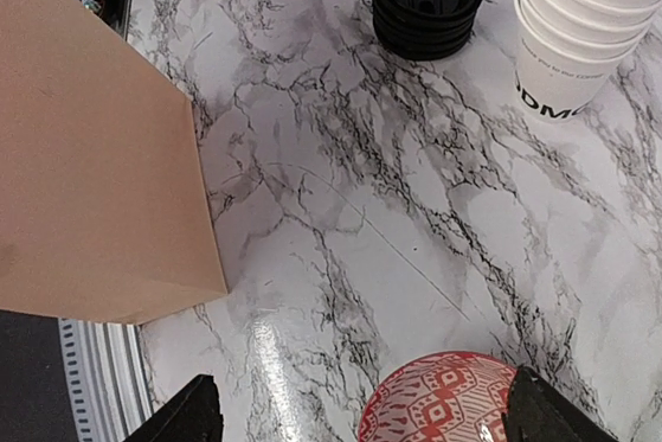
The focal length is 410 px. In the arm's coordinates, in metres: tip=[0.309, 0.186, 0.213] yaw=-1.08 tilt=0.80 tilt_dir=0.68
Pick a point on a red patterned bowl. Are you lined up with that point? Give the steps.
Red patterned bowl: pixel (431, 426)
Where the gripper would land if it went straight down: (414, 350)
Error right in the picture ≈ 0.013 m
Error up in the picture ≈ -0.057 m
Picture right, in the arm's axes = (cos(yaw), sin(yaw)) = (cos(-1.08), sin(-1.08)) = (0.471, -0.882)
Picture up, in the arm's axes = (-sin(yaw), cos(yaw)) = (0.882, 0.471)
Move = error right × picture right + error up × picture up = 0.013 × (0.471, -0.882) + (-0.057) × (0.882, 0.471) = (-0.044, -0.038) m
Target = tip + move = (0.309, 0.186) + (-0.044, -0.038) = (0.265, 0.148) m
Length of the move = √((-0.044)² + (-0.038)²) = 0.058 m
Lined up (within 0.02 m)? 0.058 ≥ 0.02, so no
